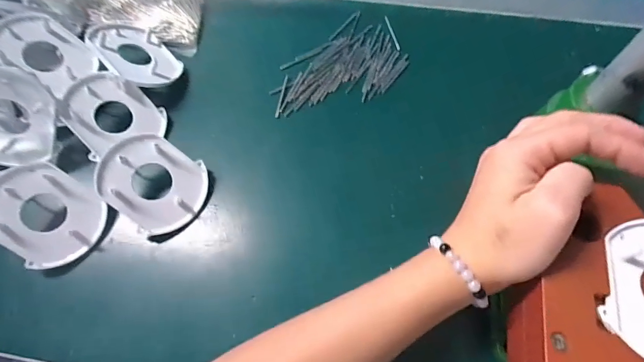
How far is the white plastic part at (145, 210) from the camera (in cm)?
26.4
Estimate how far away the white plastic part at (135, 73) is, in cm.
31.2
